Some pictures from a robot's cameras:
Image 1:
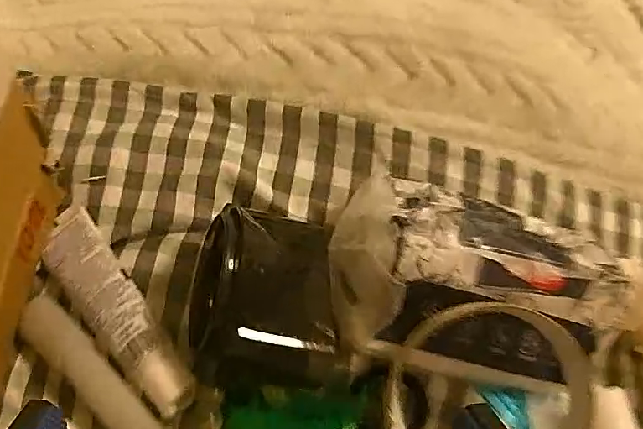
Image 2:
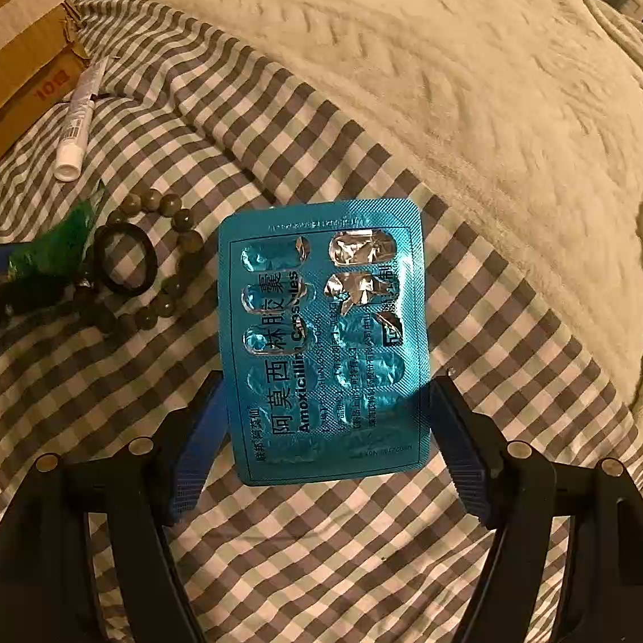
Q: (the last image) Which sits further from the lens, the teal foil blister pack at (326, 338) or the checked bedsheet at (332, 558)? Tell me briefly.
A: The checked bedsheet, by depth.
